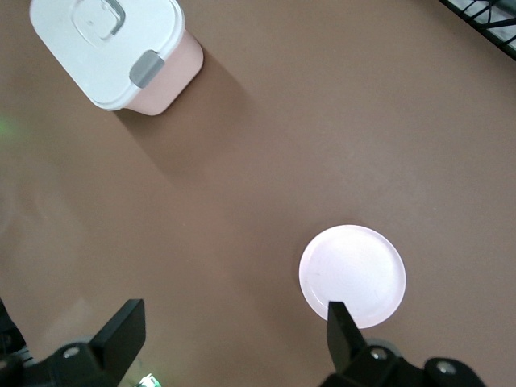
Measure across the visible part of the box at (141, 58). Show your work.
Real size ≈ 29.2 cm
Endpoints: (56, 58), (203, 58)
Size in the image = 203 - 56 = 147 px
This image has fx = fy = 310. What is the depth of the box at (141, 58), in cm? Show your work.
Depth = focal length × real size / size in the image = 310 × 29.2 / 147 = 61.6 cm
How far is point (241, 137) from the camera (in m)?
0.653
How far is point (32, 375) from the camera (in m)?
0.102
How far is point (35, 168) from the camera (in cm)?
82.5
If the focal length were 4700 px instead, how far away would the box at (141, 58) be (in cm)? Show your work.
Depth = focal length × real size / size in the image = 4700 × 29.2 / 147 = 933.6 cm
